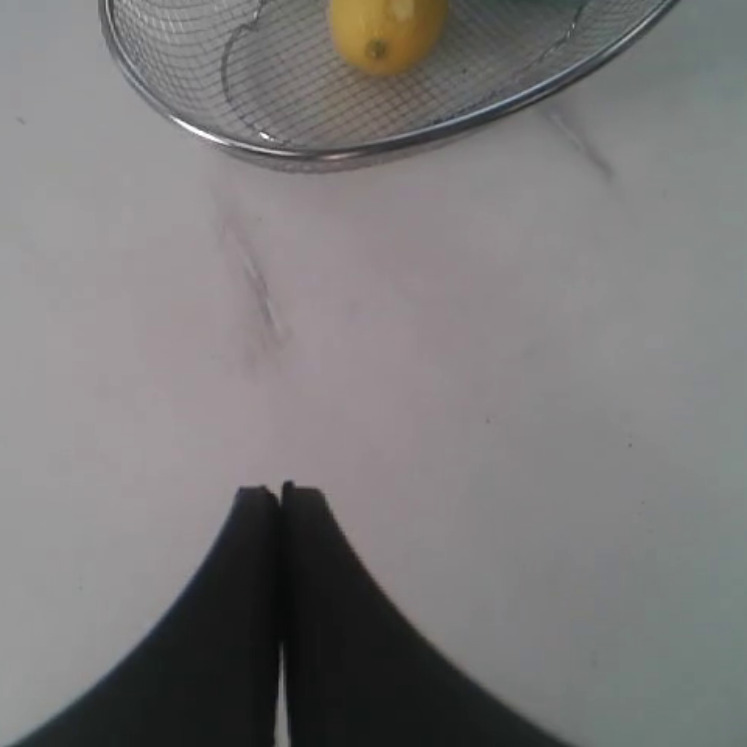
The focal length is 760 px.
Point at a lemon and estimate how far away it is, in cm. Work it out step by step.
Position in the image: (388, 31)
Edges: (332, 38), (438, 38)
Size in pixels = 438 - 332 = 106 px
Real size ≈ 5.0 cm
Depth = focal length × real size / size in pixels = 760 × 5.0 / 106 = 35.8 cm
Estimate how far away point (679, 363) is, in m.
0.333
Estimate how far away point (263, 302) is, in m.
0.355
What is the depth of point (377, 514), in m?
0.310
